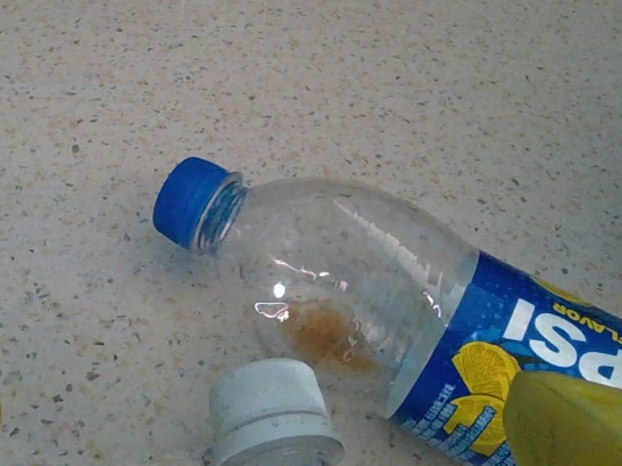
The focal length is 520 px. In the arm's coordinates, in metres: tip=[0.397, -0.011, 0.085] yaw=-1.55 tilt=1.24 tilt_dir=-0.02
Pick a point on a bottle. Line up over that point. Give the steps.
Bottle: at (356, 286)
Going straight down, the gripper lands at: (232, 460)
Gap right in the image ≈ 0.034 m
Gap up in the image ≈ 0.046 m
Image right, in the arm's axes = (cos(yaw), sin(yaw)) = (cos(-1.55), sin(-1.55)) = (0.021, -1.000)
Image up, in the arm's axes = (-sin(yaw), cos(yaw)) = (1.000, 0.021)
Move = gap right × image right + gap up × image up = 0.034 × (0.021, -1.000) + 0.046 × (1.000, 0.021) = (0.047, -0.033) m
Target = tip + move = (0.397, -0.011) + (0.047, -0.033) = (0.444, -0.044) m
Distance to move = √(0.047² + (-0.033)²) = 0.057 m
Lined up already (within 0.02 m)? 0.057 ≥ 0.02, so no
